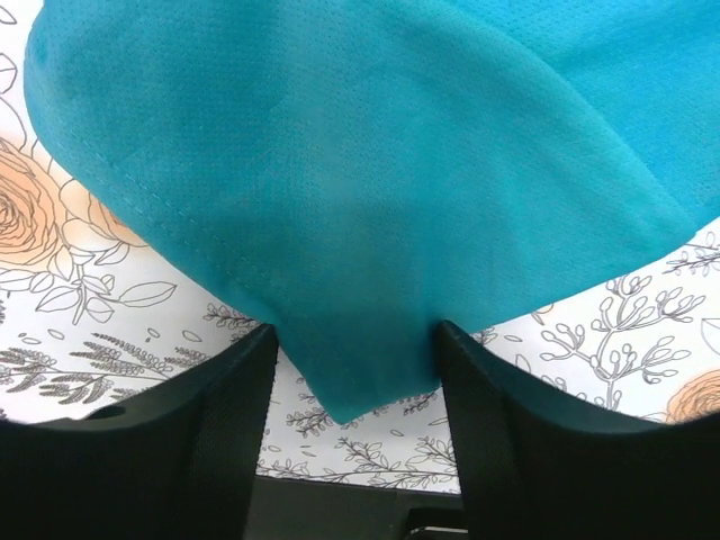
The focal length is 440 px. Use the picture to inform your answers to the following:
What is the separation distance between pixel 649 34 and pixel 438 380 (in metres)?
0.118

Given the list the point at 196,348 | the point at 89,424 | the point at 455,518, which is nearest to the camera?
the point at 89,424

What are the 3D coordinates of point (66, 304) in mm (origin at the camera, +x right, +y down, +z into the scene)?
(-99, 10, 147)

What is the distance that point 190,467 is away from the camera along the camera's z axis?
7.5 centimetres

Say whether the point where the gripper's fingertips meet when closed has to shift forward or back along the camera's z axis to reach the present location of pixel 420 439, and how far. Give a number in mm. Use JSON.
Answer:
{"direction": "forward", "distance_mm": 26}

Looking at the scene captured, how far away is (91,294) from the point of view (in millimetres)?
145

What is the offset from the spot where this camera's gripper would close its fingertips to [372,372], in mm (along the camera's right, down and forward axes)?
(6, 15, 6)

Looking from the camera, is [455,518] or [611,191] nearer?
[611,191]

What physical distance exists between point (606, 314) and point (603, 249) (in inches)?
1.12

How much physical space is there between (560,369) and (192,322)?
0.131 meters

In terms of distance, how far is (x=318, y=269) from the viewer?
5.36 inches

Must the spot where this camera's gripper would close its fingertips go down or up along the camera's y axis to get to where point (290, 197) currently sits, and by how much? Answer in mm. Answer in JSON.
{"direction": "up", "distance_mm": 41}

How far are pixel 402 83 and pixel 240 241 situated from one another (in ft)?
0.209

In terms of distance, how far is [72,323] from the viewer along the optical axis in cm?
15.1

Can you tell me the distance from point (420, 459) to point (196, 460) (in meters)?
0.124

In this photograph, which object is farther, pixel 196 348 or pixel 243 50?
pixel 196 348

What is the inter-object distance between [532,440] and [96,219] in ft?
0.435

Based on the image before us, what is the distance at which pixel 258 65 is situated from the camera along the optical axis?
0.110 m

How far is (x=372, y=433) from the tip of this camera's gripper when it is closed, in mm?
50

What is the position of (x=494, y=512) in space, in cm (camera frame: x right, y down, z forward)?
(2.7, 4.7, 8.7)

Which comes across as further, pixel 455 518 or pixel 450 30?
pixel 455 518

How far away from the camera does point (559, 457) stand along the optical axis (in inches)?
2.28

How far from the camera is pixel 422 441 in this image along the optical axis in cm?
17.6

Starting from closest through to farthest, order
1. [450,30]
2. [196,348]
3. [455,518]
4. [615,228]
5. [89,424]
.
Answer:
[89,424] → [450,30] → [615,228] → [196,348] → [455,518]

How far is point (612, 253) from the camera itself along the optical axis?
0.133 meters

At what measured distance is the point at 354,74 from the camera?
0.112 m

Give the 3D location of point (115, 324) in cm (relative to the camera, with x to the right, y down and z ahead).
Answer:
(-8.4, 1.7, 15.1)
